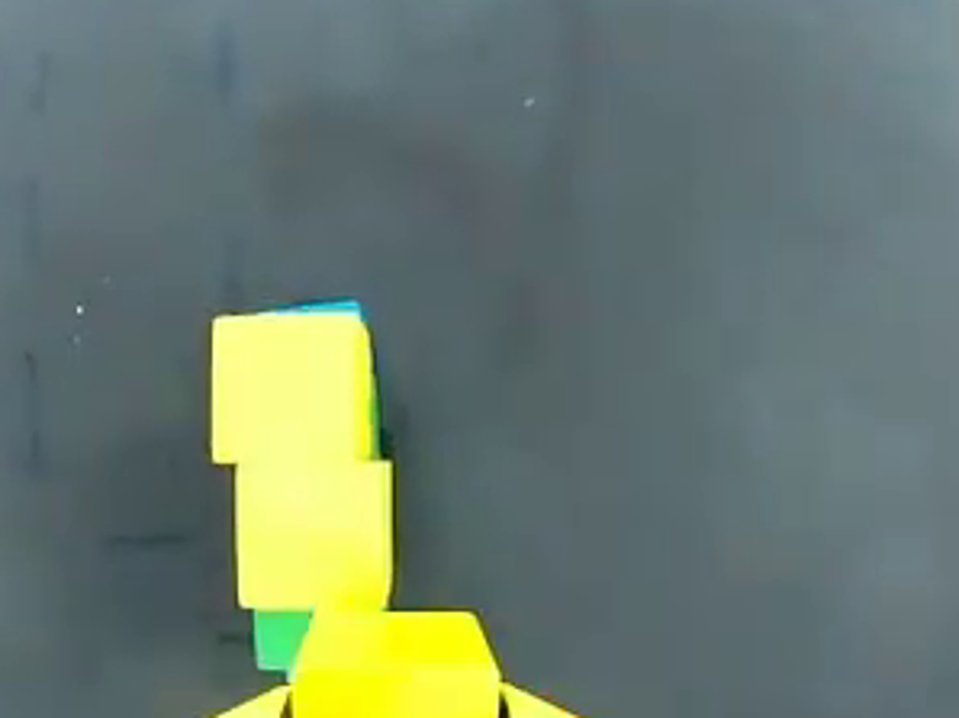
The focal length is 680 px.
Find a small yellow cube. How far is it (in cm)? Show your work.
Pixel: (313, 523)
Endpoints: (236, 536), (391, 536)
Size in pixels = 391 - 236 = 155 px
Actual size ≈ 3.2 cm
Depth = focal length * actual size / size in pixels = 680 * 3.2 / 155 = 14.0 cm
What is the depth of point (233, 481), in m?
0.227
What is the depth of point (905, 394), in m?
0.213
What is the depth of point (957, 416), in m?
0.211
